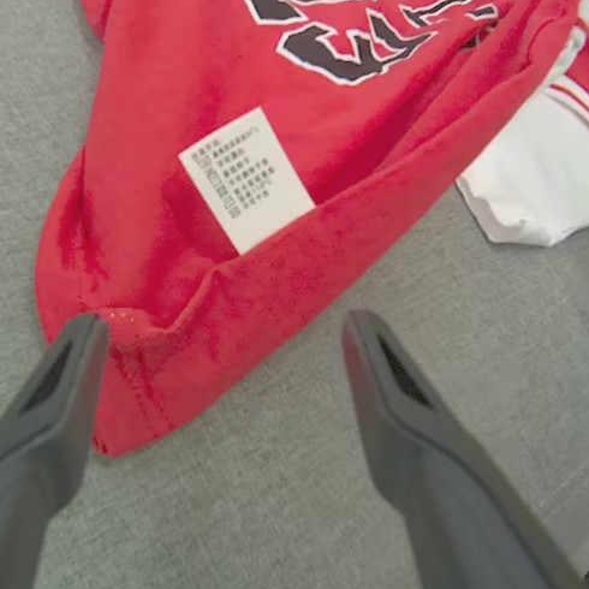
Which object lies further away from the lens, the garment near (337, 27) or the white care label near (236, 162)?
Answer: the garment
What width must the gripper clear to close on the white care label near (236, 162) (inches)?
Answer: approx. 1 inch
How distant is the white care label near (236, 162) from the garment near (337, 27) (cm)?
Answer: approx. 13 centimetres
